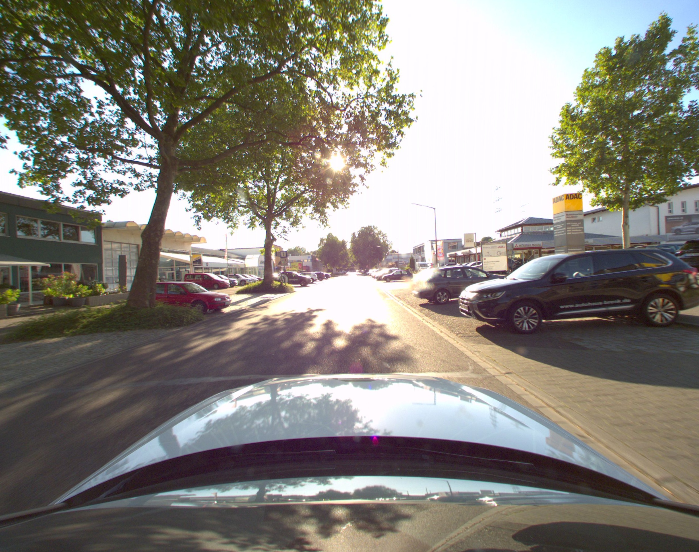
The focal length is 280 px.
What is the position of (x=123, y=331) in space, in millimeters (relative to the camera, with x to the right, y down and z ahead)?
(-6751, 1609, 8273)

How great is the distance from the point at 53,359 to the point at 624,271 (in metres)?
12.0

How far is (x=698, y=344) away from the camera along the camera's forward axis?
4.49m

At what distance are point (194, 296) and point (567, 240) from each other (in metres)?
21.8

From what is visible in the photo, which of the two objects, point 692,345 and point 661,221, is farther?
point 661,221

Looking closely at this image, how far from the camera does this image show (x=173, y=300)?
1183 centimetres

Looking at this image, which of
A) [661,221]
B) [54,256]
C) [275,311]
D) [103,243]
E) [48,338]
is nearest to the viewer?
[48,338]

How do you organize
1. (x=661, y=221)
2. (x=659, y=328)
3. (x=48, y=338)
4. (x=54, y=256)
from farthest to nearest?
1. (x=661, y=221)
2. (x=54, y=256)
3. (x=48, y=338)
4. (x=659, y=328)

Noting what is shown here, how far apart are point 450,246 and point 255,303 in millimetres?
63329

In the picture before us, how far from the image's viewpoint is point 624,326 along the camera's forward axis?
591 centimetres

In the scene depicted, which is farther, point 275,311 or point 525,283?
point 275,311

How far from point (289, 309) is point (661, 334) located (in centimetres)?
1114

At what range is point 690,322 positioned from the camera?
5.53 m

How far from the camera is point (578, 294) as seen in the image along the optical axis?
583 cm

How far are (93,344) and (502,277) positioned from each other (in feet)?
34.6

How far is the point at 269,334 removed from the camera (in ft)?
22.9

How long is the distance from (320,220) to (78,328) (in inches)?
732

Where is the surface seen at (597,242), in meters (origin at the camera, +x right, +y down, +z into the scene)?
(28.35, -3.81, 31.44)

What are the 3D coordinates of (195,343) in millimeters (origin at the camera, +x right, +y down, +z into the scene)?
(-3675, 1581, 6612)

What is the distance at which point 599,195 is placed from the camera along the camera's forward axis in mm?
19151

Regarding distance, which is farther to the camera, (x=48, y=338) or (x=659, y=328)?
(x=48, y=338)

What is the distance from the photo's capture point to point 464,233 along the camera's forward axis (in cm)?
3310

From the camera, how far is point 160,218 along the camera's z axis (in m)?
10.0
